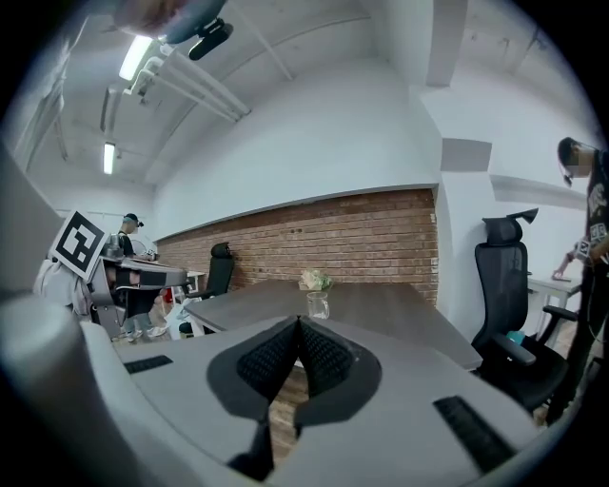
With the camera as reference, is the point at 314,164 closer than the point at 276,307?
No

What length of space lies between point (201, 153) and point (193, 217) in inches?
40.53

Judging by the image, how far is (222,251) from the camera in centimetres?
136.1

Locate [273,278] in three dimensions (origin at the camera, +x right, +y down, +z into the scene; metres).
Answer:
(-0.288, 0.315, 1.312)

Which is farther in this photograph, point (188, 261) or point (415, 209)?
point (188, 261)

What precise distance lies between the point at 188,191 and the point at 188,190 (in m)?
0.02

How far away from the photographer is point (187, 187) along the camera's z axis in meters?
1.83

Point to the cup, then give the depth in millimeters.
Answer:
(317, 305), 519 millimeters

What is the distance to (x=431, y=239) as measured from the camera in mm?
821

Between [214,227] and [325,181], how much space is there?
1520 millimetres

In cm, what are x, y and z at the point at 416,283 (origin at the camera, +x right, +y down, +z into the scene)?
(79.6, 28.0, 85.5)

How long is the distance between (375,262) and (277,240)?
0.85 meters

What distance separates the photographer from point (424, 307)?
490 mm

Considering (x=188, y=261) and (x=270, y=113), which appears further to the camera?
(x=188, y=261)

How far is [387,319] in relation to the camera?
0.47 meters

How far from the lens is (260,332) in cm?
8.0

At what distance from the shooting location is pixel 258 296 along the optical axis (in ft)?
2.77

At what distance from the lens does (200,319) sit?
0.53 metres
